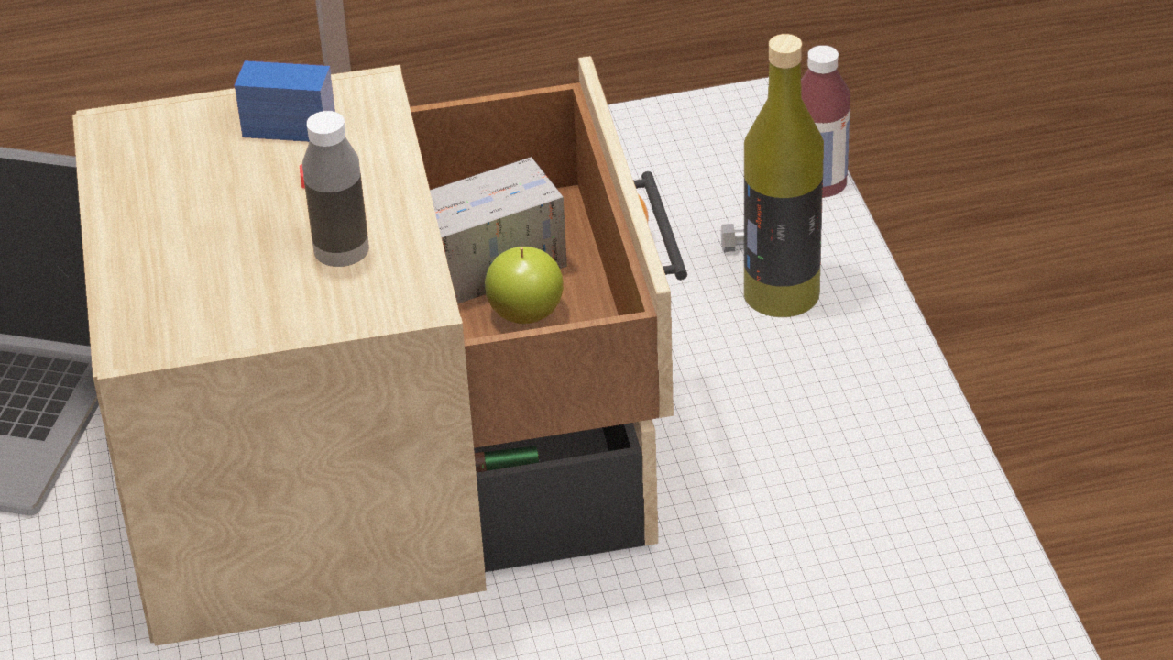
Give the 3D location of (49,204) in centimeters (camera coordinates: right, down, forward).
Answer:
(-51.9, -12.1, 255.6)

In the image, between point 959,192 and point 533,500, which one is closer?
point 533,500

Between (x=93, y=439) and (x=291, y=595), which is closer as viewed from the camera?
(x=291, y=595)

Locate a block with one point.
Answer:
[281, 99]

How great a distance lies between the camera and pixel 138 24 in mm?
4582

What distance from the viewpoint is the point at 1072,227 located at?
13.349 ft

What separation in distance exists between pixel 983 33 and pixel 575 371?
2417mm

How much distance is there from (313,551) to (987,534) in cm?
60.2

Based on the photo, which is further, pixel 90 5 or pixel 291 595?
pixel 90 5

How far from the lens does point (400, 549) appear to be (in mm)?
2287

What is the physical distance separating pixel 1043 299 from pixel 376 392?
197.7 cm

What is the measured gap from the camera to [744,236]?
257.5cm

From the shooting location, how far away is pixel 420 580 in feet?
7.599

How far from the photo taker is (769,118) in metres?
2.472

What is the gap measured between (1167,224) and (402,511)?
2117 millimetres

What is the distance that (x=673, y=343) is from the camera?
258.0 centimetres

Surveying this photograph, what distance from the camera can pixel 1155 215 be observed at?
4083mm

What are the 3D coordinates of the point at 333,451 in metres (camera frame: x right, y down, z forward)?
(-0.211, 0.101, 2.197)
